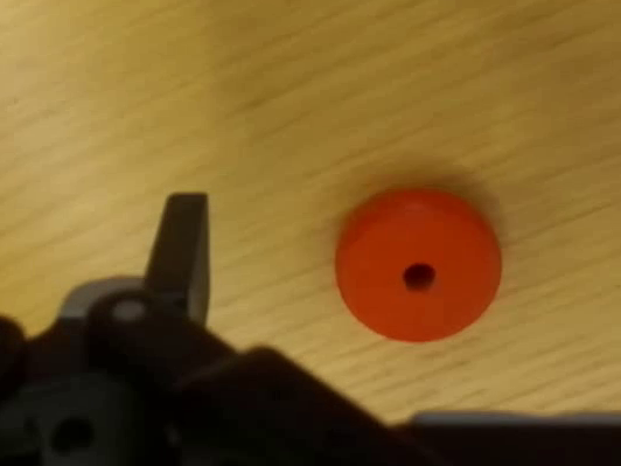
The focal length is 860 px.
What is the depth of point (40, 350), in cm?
11.3
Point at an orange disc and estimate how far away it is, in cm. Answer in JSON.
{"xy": [418, 245], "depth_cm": 18.6}
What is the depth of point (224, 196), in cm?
19.5
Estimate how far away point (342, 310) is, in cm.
20.6
